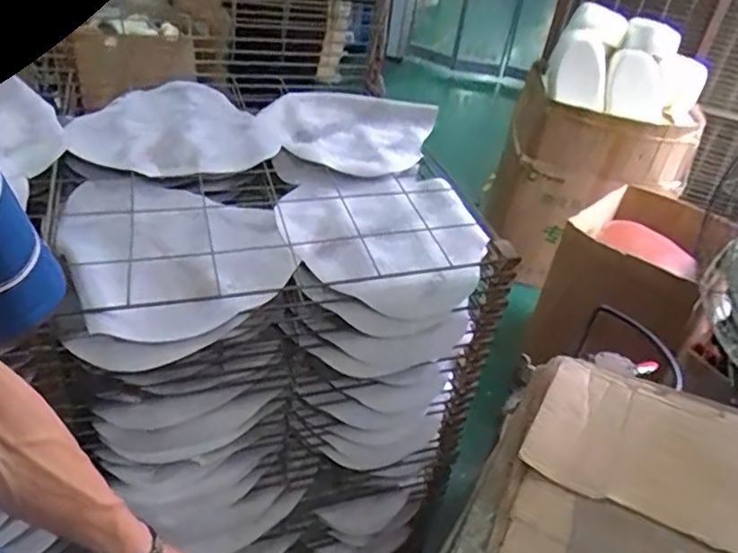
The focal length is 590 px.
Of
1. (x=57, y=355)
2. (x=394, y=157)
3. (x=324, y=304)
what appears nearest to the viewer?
(x=57, y=355)

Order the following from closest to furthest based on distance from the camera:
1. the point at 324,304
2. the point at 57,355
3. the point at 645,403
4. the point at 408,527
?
the point at 57,355
the point at 324,304
the point at 645,403
the point at 408,527

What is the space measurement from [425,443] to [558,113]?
1813 millimetres

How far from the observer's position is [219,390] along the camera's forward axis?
801 mm

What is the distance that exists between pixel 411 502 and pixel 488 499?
12.00 inches

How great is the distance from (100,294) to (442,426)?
0.603 m

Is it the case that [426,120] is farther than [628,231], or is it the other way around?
[628,231]

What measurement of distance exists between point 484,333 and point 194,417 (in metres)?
0.434

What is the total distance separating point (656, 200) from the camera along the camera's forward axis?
7.667 feet

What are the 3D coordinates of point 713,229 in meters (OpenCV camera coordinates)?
(1.259, -0.172, 2.167)

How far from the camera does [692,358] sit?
4.972ft

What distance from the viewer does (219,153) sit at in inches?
38.44

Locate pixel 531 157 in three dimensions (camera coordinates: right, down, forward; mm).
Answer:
(683, -502, 2499)

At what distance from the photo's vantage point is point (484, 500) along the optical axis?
0.825 meters

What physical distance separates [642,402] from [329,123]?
73.6cm

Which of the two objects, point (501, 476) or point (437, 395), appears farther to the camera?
point (437, 395)

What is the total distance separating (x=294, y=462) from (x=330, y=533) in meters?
0.202

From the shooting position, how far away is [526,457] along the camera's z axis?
0.835 meters

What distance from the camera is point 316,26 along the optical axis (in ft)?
4.291

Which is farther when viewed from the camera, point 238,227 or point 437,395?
point 437,395

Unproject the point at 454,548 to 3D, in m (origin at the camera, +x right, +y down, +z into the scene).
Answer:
(0.113, 0.358, 0.778)

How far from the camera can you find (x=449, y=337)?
2.954 ft

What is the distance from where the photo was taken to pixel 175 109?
1108mm
